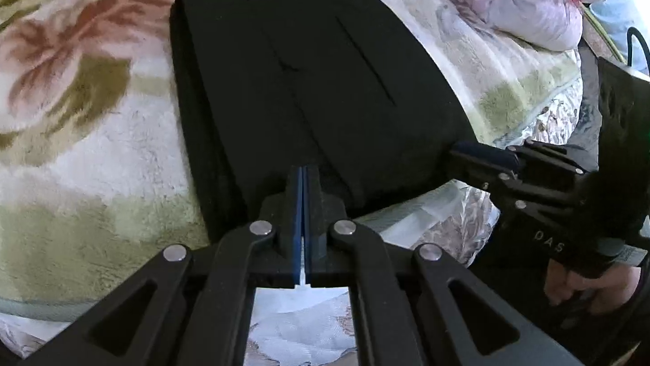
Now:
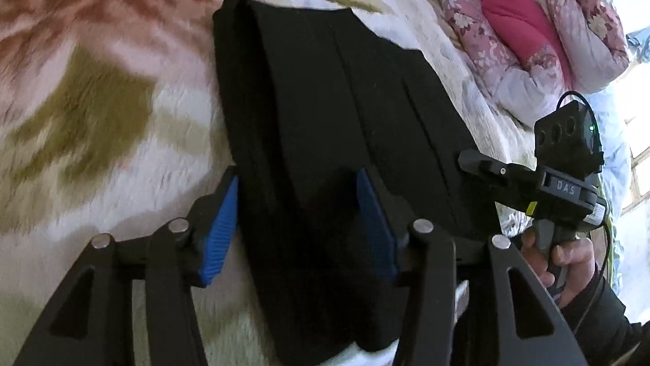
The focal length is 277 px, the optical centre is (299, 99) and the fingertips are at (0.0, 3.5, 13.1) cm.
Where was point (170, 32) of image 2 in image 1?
[140, 30]
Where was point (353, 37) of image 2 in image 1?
out of view
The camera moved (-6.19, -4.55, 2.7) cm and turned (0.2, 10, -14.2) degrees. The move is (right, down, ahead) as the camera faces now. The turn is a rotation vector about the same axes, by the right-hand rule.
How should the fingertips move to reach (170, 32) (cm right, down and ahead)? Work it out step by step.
Match in image 1: (140, 30)
Lens distortion: too large to triangulate
Depth ≈ 12.0 cm
Right of the camera ≈ -6.2 cm
Down from the camera ≈ -3.2 cm
From the fingertips = (right, down, depth) − fingertips = (-6.2, -3.2, 12.0) − (0.0, 3.5, 13.1) = (-6.2, -6.7, -1.1) cm
Between the fingers? no
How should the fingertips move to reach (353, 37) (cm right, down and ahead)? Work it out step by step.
Match in image 1: out of view, so can't triangulate
Depth ≈ 18.2 cm
Right of the camera ≈ 3.7 cm
Down from the camera ≈ -4.2 cm
From the fingertips = (right, down, depth) − fingertips = (3.7, -4.2, 18.2) − (0.0, 3.5, 13.1) = (3.7, -7.7, 5.1) cm
Between the fingers? no
